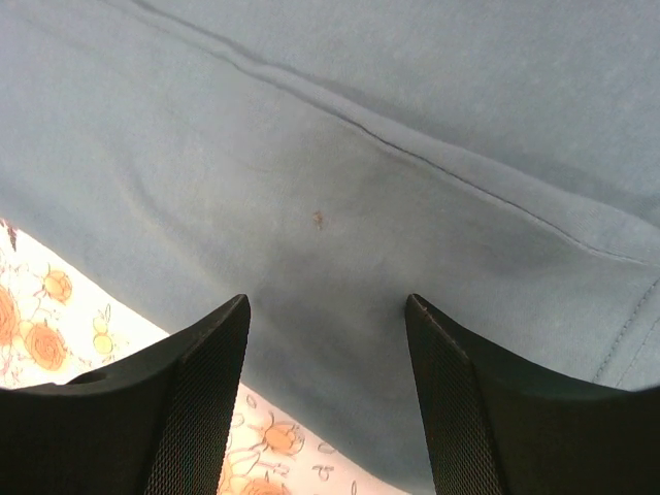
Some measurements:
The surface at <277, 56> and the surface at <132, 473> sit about 5.4 in from each other.
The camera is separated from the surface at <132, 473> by 2.6 in.
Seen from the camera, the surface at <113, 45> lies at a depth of 6.7 in.
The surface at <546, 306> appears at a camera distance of 5.4 in.
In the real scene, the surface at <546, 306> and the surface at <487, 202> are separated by 1.6 in, point to point.
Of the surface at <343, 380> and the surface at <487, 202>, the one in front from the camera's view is the surface at <487, 202>.
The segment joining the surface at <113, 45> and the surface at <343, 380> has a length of 6.7 in.
